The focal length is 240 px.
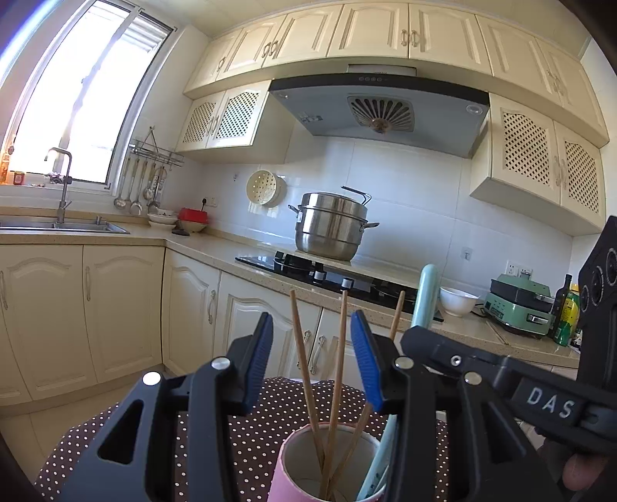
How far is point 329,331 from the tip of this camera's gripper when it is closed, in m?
0.56

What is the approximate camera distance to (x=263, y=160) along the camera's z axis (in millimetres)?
1369

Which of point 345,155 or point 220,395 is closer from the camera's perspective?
point 220,395

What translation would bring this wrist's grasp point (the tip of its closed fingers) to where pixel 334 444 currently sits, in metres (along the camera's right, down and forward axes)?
(0.018, 0.104, 0.007)

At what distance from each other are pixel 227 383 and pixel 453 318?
2.555ft

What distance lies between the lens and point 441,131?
32.35 inches

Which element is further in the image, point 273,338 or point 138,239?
point 138,239

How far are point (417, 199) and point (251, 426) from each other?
1.15 metres

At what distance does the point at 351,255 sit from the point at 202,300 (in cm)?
63.4

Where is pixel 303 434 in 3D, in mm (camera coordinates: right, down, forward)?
(-5, 129, 139)

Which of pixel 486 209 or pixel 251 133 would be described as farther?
pixel 251 133

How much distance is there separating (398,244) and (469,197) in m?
0.45

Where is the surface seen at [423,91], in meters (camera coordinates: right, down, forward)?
(0.387, -0.569, 0.596)

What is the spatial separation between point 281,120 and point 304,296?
3.514ft

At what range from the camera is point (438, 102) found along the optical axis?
622mm

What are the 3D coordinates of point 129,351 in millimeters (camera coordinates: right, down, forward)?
(-882, 456, 841)

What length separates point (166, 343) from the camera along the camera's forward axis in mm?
1019

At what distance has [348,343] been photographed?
0.65 m

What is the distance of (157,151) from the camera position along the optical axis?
1242mm

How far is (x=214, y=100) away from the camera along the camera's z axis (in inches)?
48.67

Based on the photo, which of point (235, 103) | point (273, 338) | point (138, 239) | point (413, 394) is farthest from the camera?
point (235, 103)

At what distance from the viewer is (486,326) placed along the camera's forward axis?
61.2 cm

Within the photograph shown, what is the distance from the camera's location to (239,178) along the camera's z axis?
1523mm

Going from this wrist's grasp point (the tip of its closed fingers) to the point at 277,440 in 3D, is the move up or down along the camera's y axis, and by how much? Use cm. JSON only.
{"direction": "down", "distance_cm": 18.5}

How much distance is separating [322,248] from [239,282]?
0.33m

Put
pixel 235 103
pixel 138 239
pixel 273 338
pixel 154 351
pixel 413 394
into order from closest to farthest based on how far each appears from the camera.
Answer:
1. pixel 413 394
2. pixel 273 338
3. pixel 138 239
4. pixel 154 351
5. pixel 235 103

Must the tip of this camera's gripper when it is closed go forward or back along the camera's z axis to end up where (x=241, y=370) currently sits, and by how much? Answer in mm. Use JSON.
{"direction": "back", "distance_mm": 55}
